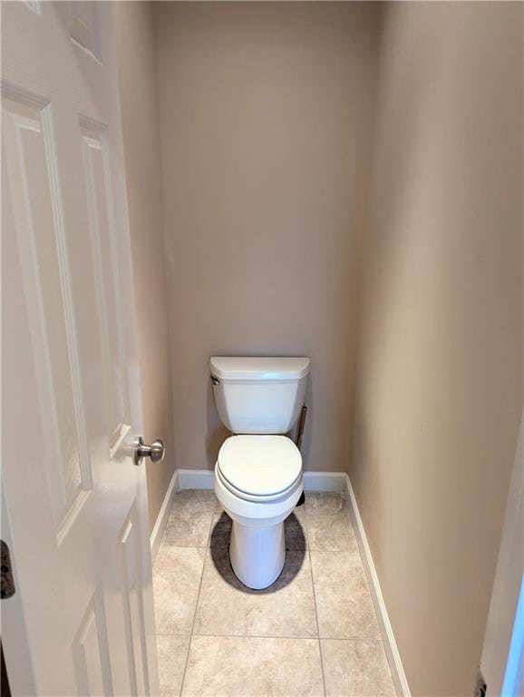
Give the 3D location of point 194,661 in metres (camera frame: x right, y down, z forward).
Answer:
(-0.22, 1.02, 1.59)

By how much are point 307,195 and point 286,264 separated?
309 mm

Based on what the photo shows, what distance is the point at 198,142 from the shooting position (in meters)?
2.04

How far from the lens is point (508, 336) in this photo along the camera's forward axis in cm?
83

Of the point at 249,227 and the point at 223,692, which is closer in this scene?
the point at 223,692

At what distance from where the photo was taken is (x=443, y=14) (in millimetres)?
1168

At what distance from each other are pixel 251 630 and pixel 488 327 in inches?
54.3

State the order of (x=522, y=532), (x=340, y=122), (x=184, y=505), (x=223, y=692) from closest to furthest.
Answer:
(x=522, y=532) < (x=223, y=692) < (x=340, y=122) < (x=184, y=505)

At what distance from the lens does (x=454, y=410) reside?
42.3 inches

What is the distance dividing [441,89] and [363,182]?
89 centimetres

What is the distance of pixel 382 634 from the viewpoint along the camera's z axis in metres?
1.67

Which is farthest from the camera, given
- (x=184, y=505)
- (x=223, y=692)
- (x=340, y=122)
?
(x=184, y=505)

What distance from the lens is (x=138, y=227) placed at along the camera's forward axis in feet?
5.79

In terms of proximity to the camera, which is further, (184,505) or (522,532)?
(184,505)

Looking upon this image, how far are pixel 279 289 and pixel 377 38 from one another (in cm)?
107

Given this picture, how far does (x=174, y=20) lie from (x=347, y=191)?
3.14 ft

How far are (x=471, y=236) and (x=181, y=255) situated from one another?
4.69 feet

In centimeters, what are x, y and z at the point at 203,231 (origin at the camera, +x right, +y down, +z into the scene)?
(-26, -51, 214)

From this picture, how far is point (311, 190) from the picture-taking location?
209cm

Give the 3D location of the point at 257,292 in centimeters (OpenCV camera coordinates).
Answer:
(-2, -25, 221)

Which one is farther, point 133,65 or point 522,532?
point 133,65

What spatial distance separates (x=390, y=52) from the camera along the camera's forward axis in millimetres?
1717

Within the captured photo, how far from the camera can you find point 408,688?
138cm
